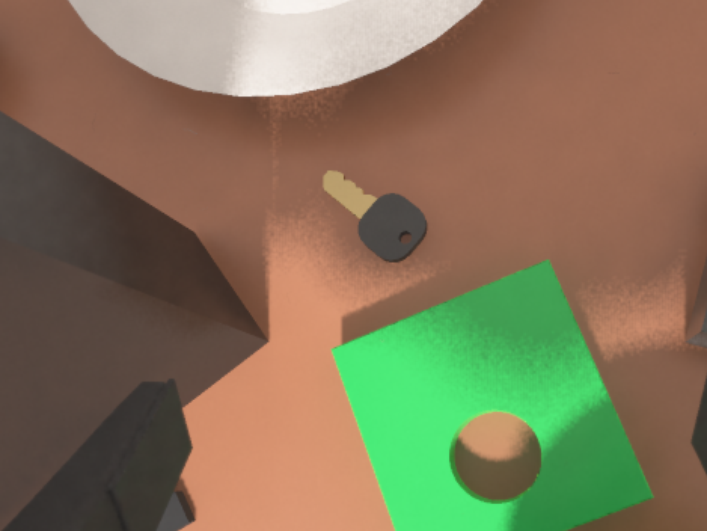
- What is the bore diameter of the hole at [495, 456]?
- 0.025 m
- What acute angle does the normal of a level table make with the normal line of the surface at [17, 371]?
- 90°
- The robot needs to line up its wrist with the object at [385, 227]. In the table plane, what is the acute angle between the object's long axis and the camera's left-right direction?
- 42°
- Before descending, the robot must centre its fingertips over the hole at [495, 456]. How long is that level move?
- 0.012 m
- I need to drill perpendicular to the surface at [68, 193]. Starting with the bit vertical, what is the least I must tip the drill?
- 90°
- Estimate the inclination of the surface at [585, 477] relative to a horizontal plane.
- 0°
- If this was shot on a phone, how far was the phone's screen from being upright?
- 69°
